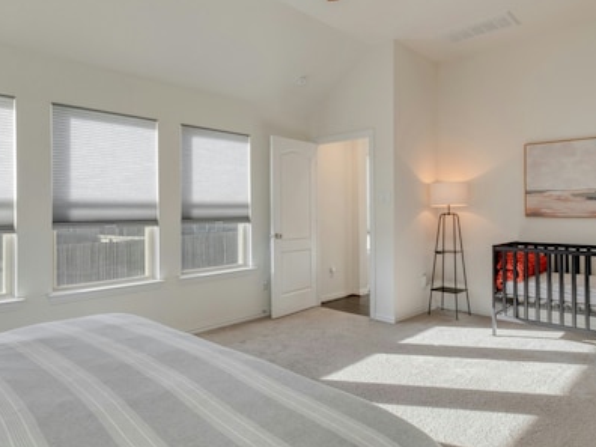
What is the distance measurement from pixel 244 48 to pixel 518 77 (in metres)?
2.88

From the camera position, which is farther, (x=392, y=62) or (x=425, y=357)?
(x=392, y=62)

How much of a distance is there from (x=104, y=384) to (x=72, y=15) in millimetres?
2821

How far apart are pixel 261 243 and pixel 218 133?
127 cm

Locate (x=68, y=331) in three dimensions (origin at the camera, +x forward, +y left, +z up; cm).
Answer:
(173, 95, -45)

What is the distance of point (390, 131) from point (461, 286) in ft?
6.45

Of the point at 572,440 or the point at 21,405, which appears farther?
the point at 572,440

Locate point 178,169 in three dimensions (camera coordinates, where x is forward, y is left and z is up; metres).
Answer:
(3.92, 1.13, 0.51)

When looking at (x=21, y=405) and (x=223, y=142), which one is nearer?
(x=21, y=405)

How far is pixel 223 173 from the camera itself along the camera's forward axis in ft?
14.2

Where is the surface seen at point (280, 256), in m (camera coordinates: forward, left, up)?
(4.72, 0.20, -0.36)

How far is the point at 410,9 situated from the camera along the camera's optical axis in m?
3.71

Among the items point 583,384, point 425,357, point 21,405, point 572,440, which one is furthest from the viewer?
point 425,357

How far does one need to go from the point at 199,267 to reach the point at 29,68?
7.25ft

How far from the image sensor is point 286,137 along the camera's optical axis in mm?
4842

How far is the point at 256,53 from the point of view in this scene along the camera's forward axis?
399cm

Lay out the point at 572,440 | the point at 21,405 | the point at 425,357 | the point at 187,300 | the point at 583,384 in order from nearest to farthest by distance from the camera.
1. the point at 21,405
2. the point at 572,440
3. the point at 583,384
4. the point at 425,357
5. the point at 187,300

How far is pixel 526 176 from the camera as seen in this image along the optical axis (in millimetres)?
4479

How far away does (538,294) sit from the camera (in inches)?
147

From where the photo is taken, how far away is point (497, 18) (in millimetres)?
3908

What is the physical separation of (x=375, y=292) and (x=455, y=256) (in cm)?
106

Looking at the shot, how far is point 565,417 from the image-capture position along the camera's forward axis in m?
2.42

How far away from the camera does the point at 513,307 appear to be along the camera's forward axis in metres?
3.91
